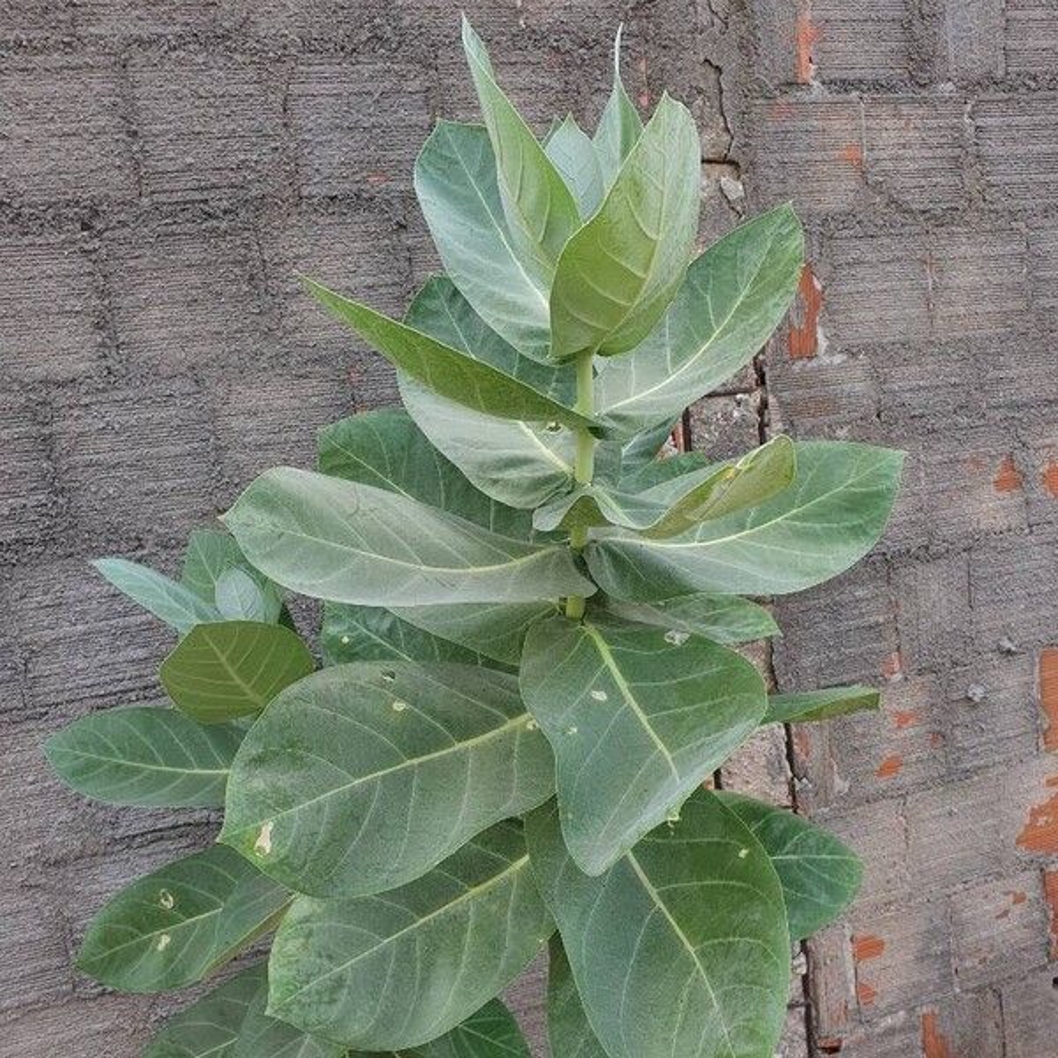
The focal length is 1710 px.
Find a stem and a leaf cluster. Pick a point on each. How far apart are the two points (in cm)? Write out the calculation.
Stem: pixel (581, 462), depth ≈ 96.4 cm
Leaf cluster: pixel (499, 651), depth ≈ 98.3 cm
Difference across the image ≈ 11.7 cm
Depth difference = 98.3 - 96.4 = 1.9 cm
Distance = sqrt(difference across the image^2 + depth difference^2) = sqrt(11.7^2 + 1.9^2) = 11.9 cm
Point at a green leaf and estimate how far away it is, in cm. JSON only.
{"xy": [387, 549], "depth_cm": 91.0}
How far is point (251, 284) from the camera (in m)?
1.335
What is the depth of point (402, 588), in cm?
89.3
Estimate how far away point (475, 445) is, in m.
0.982
